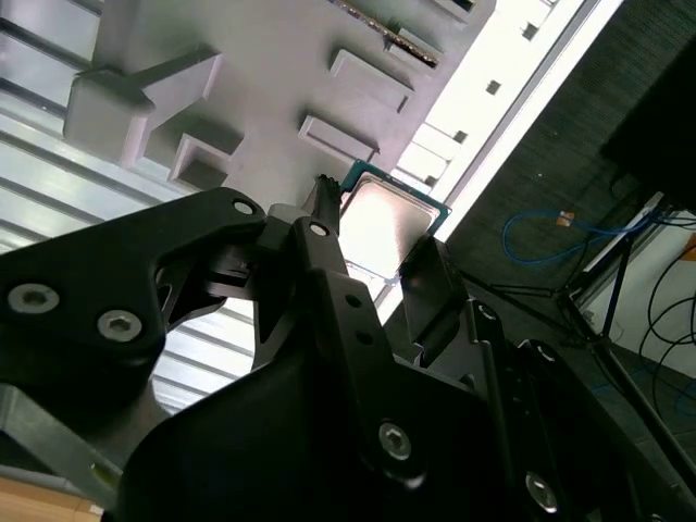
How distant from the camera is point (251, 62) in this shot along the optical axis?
288 millimetres

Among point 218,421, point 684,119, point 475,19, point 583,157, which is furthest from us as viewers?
point 583,157

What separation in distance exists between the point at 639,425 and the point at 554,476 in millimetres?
2246

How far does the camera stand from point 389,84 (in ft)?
0.935

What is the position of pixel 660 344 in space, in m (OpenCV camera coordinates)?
(1.018, 0.281, 1.381)

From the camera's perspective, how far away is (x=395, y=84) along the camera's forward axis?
11.21 inches

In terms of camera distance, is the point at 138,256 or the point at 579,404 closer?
the point at 138,256

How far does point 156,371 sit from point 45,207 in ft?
0.638

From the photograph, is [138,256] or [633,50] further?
[633,50]

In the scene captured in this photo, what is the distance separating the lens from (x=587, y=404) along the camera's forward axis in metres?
0.104

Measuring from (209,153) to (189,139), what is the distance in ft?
0.132

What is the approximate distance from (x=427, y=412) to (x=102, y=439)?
0.053m

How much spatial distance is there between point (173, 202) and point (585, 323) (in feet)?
4.169

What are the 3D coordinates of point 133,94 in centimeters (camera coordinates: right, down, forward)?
(-8.7, -6.7, 17.4)

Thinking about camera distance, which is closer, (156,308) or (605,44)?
(156,308)

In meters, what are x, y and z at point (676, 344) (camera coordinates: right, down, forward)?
(1.066, 0.280, 1.374)

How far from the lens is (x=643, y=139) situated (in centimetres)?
110.8

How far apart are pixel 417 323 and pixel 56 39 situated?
31.3 centimetres

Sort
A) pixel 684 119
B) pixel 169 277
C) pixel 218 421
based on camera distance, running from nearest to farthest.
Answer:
pixel 218 421 → pixel 169 277 → pixel 684 119

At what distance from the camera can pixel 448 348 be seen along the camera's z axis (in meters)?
0.118

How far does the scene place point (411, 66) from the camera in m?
0.287

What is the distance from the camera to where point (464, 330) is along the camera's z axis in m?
0.116

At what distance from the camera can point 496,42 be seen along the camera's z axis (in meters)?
0.287
